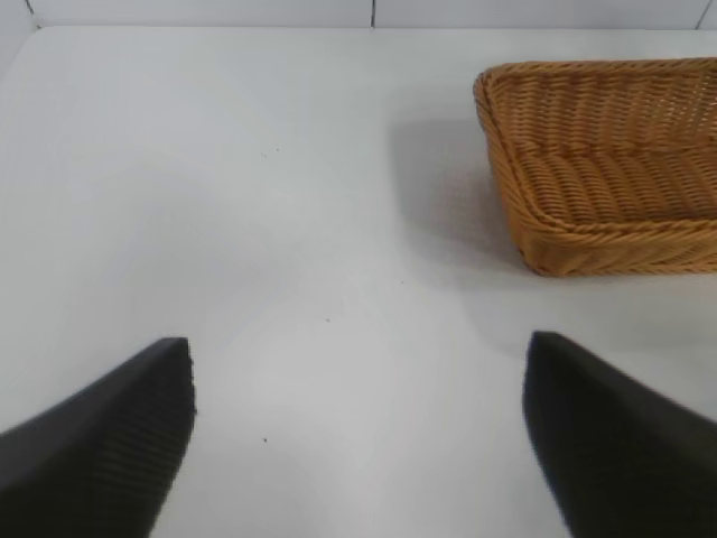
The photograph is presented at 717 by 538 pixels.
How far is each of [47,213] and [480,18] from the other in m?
0.50

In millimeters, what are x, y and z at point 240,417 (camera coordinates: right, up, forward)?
(-80, -104, 370)

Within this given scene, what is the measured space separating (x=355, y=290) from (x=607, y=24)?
0.49 m

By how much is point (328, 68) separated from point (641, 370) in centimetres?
42.1

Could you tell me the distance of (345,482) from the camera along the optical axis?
347 mm

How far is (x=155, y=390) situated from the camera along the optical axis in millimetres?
102

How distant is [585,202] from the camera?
480mm

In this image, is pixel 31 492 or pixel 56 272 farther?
pixel 56 272

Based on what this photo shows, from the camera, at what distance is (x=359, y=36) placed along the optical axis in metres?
0.66

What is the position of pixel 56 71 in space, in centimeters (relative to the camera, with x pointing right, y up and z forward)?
(-31.8, 18.8, 60.1)

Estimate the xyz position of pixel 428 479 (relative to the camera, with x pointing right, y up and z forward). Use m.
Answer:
(0.038, -0.135, 0.350)

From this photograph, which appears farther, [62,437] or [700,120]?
[700,120]

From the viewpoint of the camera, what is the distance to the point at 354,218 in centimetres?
48.5

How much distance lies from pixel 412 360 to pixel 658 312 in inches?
7.46

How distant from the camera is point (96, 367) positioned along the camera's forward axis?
0.39 meters

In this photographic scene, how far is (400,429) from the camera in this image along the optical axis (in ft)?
1.21

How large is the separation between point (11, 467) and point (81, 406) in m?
0.02

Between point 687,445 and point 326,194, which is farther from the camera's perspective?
point 326,194

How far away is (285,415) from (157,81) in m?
0.39

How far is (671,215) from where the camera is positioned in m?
0.47

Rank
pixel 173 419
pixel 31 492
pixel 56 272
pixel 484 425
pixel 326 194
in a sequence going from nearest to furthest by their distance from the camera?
1. pixel 31 492
2. pixel 173 419
3. pixel 484 425
4. pixel 56 272
5. pixel 326 194

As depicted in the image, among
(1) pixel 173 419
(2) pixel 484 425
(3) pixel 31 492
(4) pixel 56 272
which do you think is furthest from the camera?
(4) pixel 56 272

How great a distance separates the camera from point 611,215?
47.2cm
